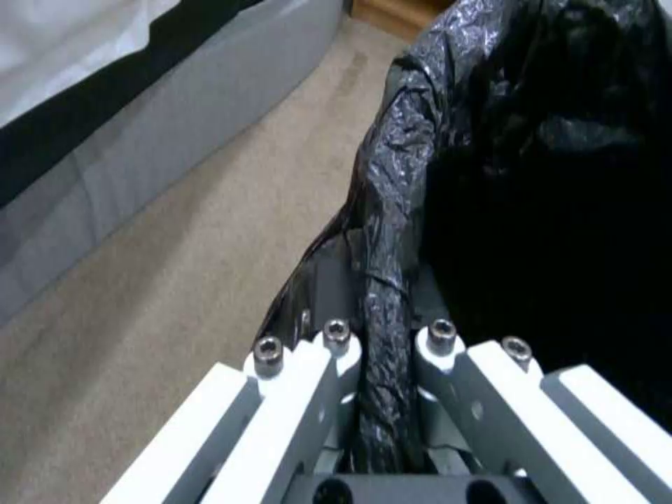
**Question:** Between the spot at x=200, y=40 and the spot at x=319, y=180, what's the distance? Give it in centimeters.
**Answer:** 30.2 cm

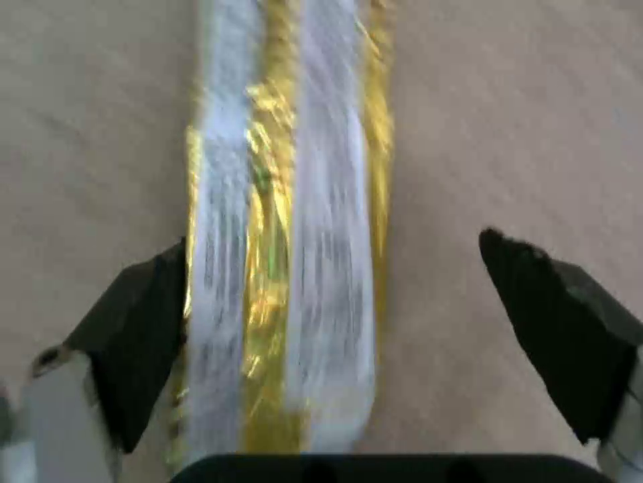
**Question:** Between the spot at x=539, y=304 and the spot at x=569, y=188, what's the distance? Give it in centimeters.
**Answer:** 10.9 cm

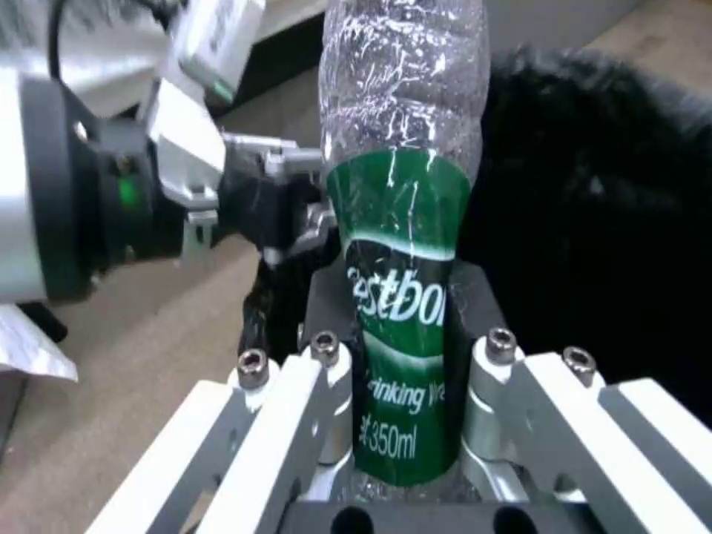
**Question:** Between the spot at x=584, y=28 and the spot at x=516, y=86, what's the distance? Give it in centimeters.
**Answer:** 94.3 cm

